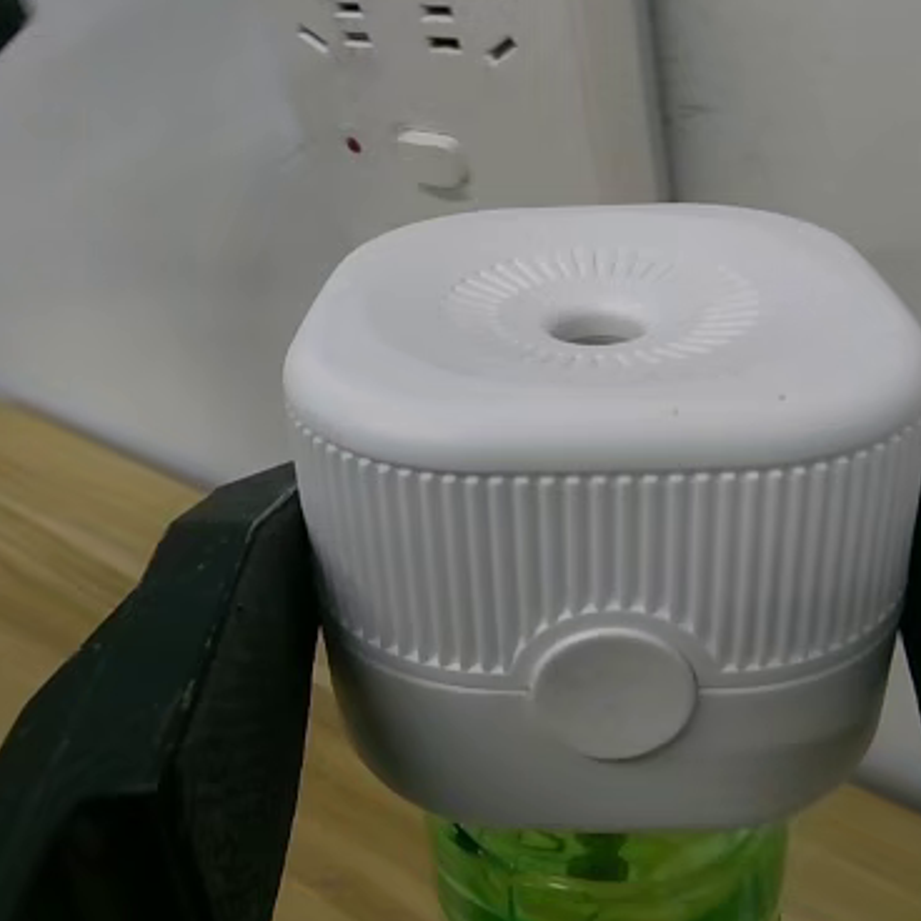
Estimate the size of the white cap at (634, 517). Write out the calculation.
Physical size ≈ 5.0 cm
Edges: (307, 527), (915, 509)
Size in the image = sqrt((915 - 307)^2 + (527 - 509)^2) = 608 px
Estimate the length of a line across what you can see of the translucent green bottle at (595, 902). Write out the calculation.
Physical size ≈ 3.6 cm
Edges: (440, 900), (778, 905)
Size in the image = sqrt((778 - 440)^2 + (905 - 900)^2) = 338 px
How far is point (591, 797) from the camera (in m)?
0.081
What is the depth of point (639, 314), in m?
0.092
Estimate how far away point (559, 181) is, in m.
0.203
